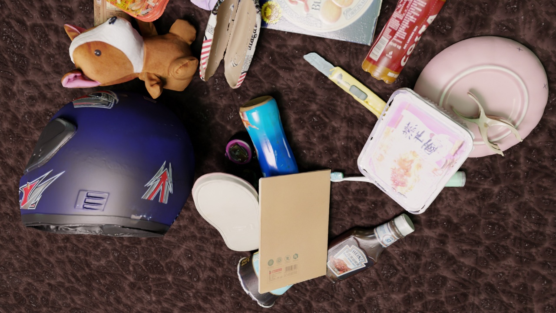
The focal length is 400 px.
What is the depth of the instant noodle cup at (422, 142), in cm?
61.6
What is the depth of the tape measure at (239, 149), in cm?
72.7
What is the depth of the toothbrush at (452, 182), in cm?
69.2
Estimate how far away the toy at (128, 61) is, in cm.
62.0
